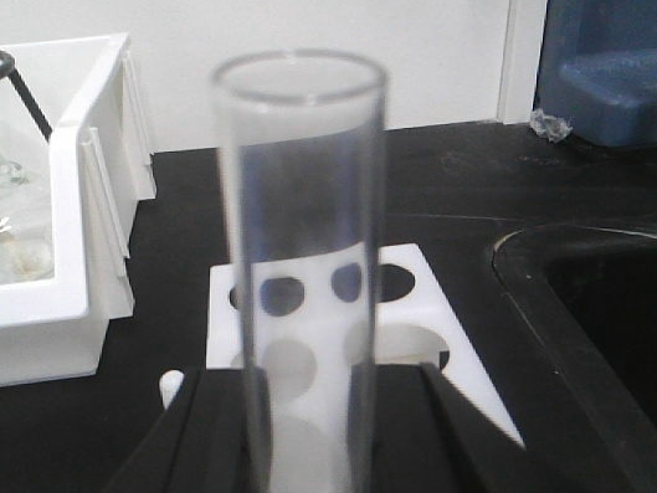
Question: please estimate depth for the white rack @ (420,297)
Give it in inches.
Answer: 7.2

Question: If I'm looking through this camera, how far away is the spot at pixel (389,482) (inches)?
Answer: 3.1

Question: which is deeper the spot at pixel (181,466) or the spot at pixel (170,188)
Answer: spot at pixel (170,188)

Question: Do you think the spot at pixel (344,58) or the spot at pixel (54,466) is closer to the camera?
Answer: spot at pixel (54,466)

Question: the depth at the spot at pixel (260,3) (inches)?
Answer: 18.6

